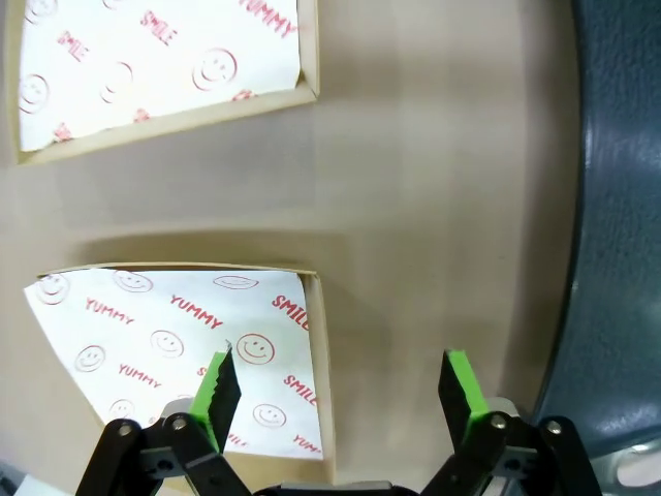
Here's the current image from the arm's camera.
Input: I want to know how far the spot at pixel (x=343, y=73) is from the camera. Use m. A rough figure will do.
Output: 0.12 m
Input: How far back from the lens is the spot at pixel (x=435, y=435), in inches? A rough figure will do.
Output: 7 in
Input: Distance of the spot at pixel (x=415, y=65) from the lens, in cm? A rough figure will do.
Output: 12 cm
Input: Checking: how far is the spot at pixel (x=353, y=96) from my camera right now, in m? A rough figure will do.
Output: 0.12 m
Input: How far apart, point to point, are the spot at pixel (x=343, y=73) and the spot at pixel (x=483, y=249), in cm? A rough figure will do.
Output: 9 cm
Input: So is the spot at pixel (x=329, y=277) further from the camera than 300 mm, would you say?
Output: no
